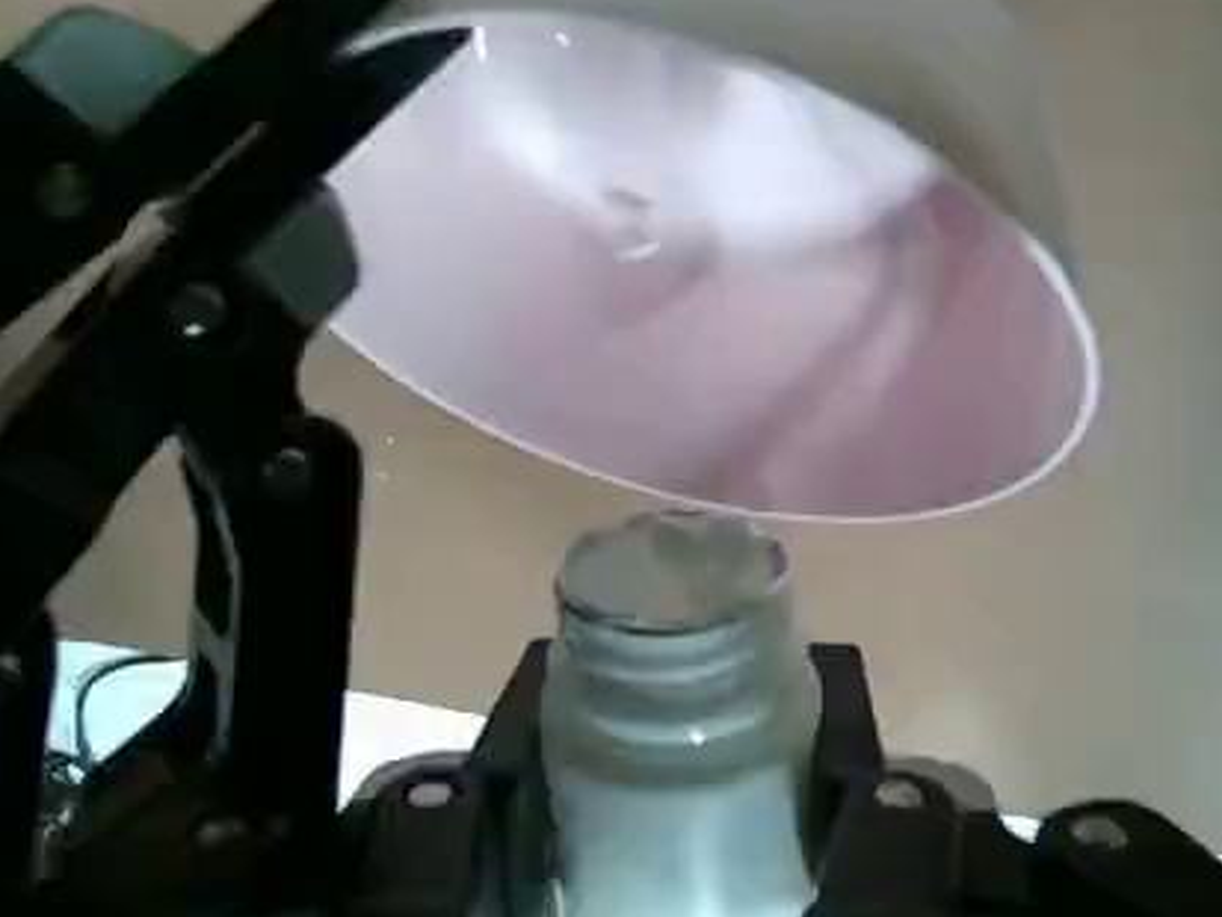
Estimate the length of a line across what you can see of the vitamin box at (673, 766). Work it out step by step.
Physical span ≈ 2.7 cm
Edges: (545, 766), (806, 766)
Span in the image = 806 - 545 = 261 px
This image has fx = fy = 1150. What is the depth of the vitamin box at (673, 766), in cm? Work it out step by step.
Depth = focal length · physical span / span in the image = 1150 · 2.7 / 261 = 11.9 cm
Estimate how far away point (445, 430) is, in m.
0.49
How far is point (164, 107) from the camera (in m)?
0.10
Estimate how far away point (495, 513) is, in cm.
51.2
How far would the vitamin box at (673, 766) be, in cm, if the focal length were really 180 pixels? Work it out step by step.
Depth = focal length · physical span / span in the image = 180 · 2.7 / 261 = 1.9 cm
